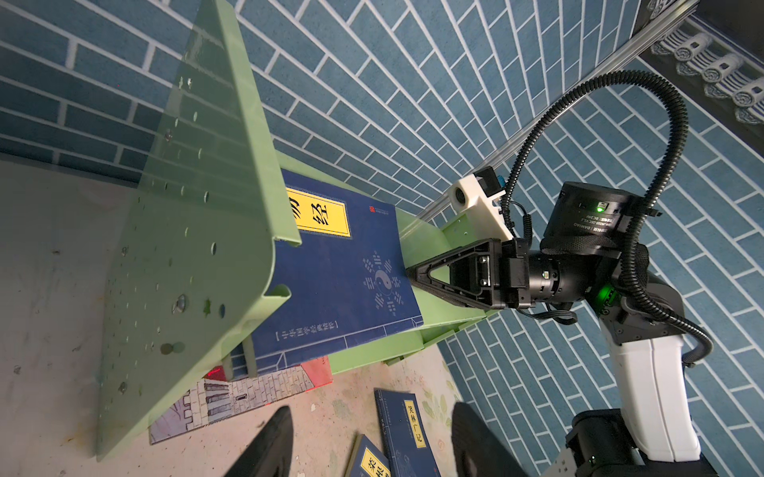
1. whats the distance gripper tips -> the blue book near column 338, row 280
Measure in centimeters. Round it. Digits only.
12
